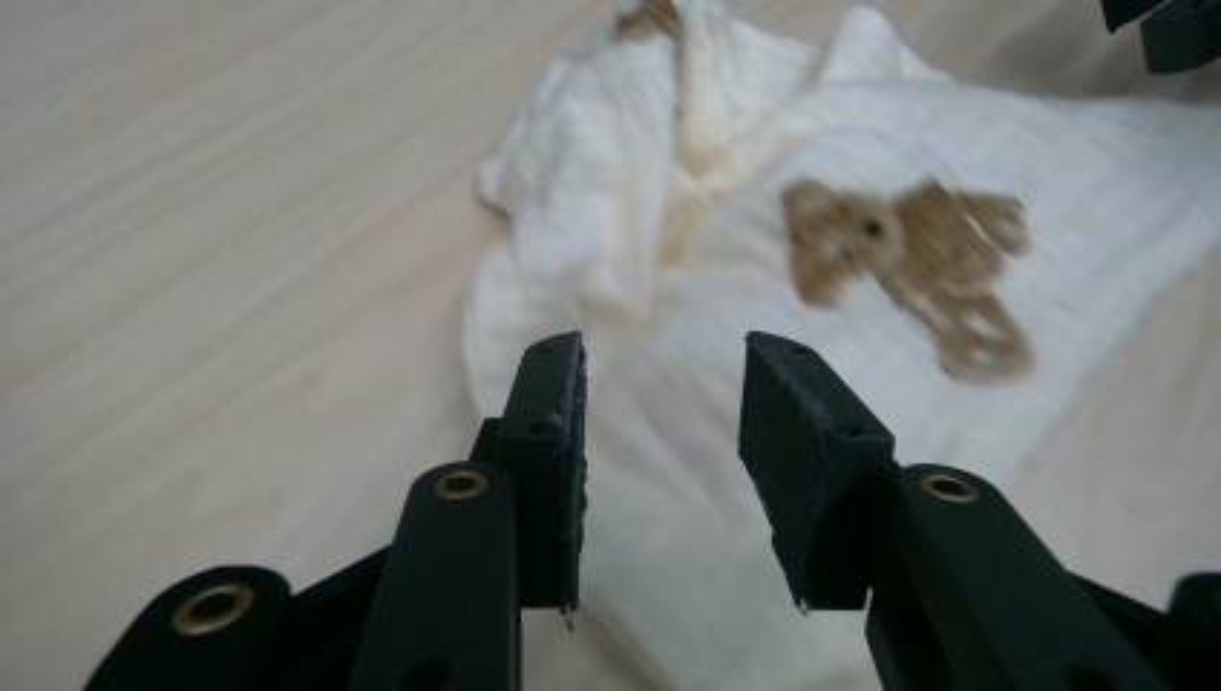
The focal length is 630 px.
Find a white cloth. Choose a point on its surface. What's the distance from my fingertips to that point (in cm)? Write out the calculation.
Where the fingertips would meet: pixel (663, 387), depth ≈ 11.4 cm
White cloth: pixel (681, 280), depth ≈ 19.2 cm
Forward = object depth - fingertip depth = 19.2 - 11.4 = 7.8 cm
Right of the fingertips ≈ 1.2 cm
Down from the fingertips ≈ -2.7 cm
Straight-line distance = √(forward² + right² + down²) = √(7.8² + 1.2² + (-2.7)²) = 8.3 cm
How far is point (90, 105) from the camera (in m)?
0.23
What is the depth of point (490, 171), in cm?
21.6
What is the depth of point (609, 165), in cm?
21.7
